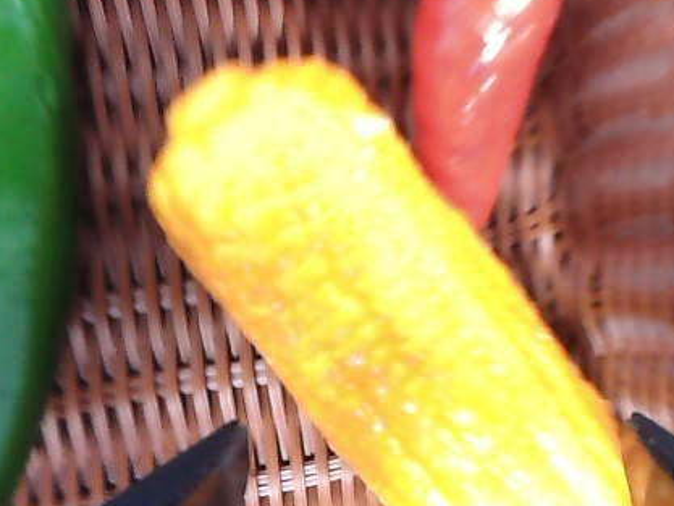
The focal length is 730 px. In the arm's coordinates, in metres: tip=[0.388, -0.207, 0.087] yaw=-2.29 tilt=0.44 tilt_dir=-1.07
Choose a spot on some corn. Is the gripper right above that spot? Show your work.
Corn: at (393, 406)
Spot straight below the gripper: (441, 433)
Error right in the picture ≈ -0.008 m
Error up in the picture ≈ 0.005 m
Picture right, in the arm's axes = (cos(yaw), sin(yaw)) = (cos(-2.29), sin(-2.29)) = (-0.659, -0.752)
Picture up, in the arm's axes = (-sin(yaw), cos(yaw)) = (0.752, -0.659)
Move = error right · picture right + error up · picture up = -0.008 · (-0.659, -0.752) + 0.005 · (0.752, -0.659) = (0.009, 0.003) m
New position = tip + move = (0.388, -0.207) + (0.009, 0.003) = (0.397, -0.204) m
Distance to move = √(0.009² + 0.003²) = 0.009 m
Lined up (within 0.02 m)? 0.009 < 0.02, so yes
